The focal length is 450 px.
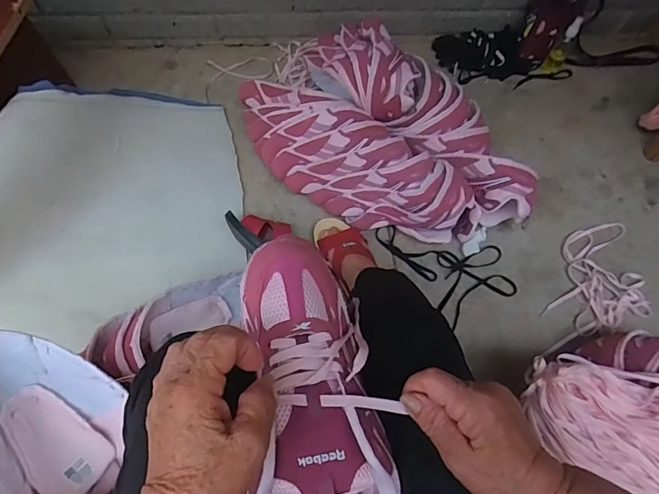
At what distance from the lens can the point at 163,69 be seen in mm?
1007

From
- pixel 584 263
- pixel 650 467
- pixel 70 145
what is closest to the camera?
pixel 650 467

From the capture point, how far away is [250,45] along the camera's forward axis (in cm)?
105.8

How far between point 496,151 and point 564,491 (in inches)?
32.09

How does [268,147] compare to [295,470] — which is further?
[268,147]

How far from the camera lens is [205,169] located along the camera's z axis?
90.4 cm

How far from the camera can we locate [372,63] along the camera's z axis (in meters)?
0.798

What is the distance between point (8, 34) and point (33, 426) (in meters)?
0.636

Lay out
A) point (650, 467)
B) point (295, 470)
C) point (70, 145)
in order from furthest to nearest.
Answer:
point (70, 145), point (650, 467), point (295, 470)

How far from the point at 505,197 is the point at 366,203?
0.824 ft

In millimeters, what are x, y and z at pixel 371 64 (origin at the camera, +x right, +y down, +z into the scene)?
(75, -325, 799)

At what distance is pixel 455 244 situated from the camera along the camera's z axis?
34.51 inches

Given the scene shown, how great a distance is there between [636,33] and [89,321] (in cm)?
130.0

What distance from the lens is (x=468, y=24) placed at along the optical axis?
40.03 inches

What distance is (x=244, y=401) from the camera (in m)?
0.272

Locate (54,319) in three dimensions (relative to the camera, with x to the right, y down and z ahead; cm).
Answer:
(-49.1, 12.9, 79.8)

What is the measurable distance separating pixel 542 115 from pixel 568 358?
2.018 ft

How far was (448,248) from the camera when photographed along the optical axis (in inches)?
34.59

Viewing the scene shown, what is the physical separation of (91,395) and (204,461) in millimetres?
353

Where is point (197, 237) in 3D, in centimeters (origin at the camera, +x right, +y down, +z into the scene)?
(-26.3, -2.0, 89.5)

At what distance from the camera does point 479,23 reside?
3.318 ft

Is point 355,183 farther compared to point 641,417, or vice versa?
point 355,183

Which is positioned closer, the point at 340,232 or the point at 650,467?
the point at 650,467
